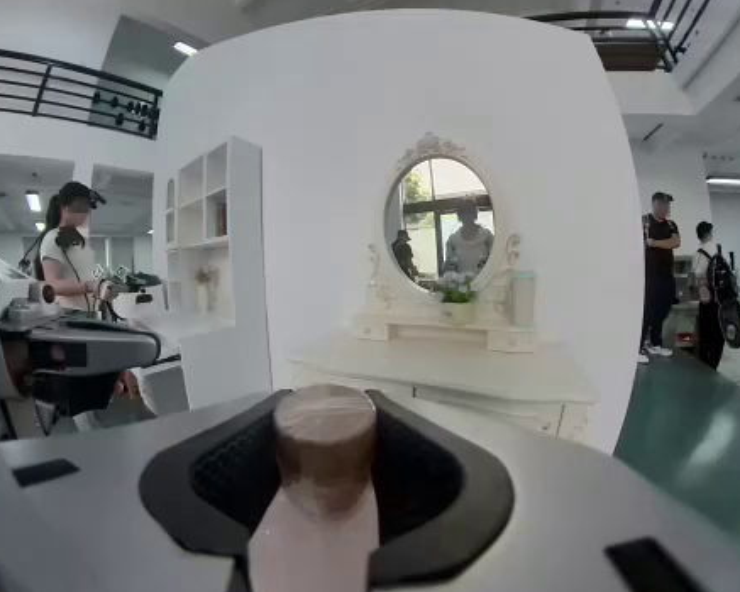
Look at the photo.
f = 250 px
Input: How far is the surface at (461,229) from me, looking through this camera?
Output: 0.246m.
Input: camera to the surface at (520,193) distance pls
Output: 0.224m.
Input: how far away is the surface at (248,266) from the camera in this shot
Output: 0.323m.
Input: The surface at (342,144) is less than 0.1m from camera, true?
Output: No.
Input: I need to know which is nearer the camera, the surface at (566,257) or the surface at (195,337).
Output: The surface at (566,257).
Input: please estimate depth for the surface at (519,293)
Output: 0.228m.
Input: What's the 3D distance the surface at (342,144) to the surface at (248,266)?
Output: 0.203m.
